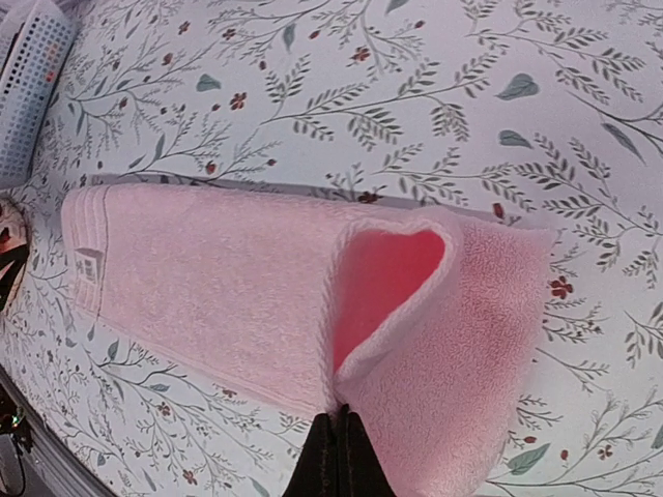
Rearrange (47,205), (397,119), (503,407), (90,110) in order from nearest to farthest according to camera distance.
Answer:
1. (503,407)
2. (397,119)
3. (90,110)
4. (47,205)

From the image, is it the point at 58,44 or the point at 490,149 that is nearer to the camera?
the point at 490,149

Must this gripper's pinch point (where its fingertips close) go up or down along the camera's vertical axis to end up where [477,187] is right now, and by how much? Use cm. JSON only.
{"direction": "up", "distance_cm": 8.9}

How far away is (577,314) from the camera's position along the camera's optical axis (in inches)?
7.16

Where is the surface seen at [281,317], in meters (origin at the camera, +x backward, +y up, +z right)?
(-0.240, -0.049, -0.036)

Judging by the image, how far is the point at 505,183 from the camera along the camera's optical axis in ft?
0.662

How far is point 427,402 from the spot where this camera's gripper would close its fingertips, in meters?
0.098

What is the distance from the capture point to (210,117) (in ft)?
0.917

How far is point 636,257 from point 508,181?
0.103 meters

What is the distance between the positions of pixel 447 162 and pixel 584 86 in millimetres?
119

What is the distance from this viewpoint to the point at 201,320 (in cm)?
25.6

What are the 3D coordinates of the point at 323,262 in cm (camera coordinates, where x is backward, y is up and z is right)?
(-22.9, -1.1, -0.6)

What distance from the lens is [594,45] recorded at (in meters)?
0.179

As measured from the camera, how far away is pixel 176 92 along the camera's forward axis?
29.8 centimetres

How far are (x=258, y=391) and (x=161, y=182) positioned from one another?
20.2 cm

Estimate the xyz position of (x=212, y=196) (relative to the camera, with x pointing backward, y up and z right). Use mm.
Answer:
(-262, 39, -93)

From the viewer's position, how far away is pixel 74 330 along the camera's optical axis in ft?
1.115

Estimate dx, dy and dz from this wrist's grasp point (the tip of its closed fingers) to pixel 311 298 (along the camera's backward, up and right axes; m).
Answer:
(-0.138, 0.018, -0.016)

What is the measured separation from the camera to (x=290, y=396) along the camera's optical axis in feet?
0.780

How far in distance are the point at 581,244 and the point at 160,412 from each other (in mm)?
374

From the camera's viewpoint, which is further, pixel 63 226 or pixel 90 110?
pixel 90 110

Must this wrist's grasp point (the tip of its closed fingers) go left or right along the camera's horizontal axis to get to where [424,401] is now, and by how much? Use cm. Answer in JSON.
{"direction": "right", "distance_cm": 4.7}

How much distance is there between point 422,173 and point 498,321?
0.340 ft

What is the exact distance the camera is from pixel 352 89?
23.8 cm

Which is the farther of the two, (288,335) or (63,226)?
(63,226)

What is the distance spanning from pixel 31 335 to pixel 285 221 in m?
0.476

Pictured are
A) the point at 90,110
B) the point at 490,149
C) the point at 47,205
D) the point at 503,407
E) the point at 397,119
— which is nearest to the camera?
the point at 503,407
